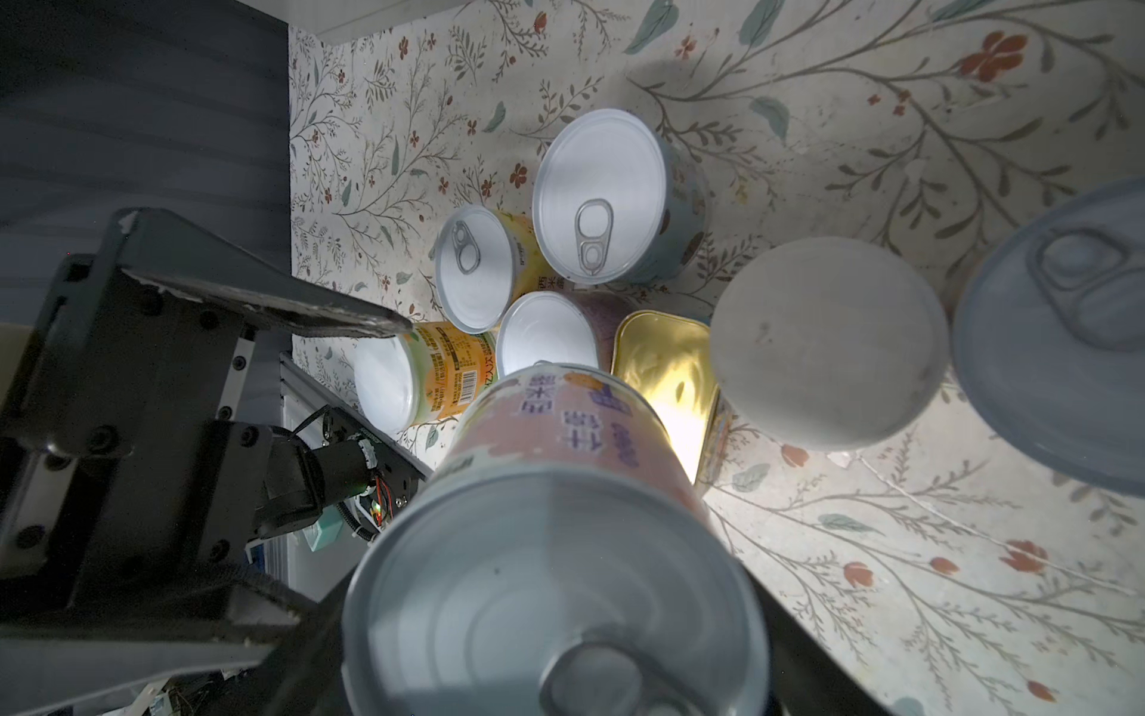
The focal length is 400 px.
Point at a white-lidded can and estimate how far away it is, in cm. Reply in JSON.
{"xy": [618, 195], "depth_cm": 18.6}
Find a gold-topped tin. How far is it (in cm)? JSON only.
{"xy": [662, 361], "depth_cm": 19.3}
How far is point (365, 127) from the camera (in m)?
0.432
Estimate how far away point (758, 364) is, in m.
0.141
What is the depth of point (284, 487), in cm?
39.4
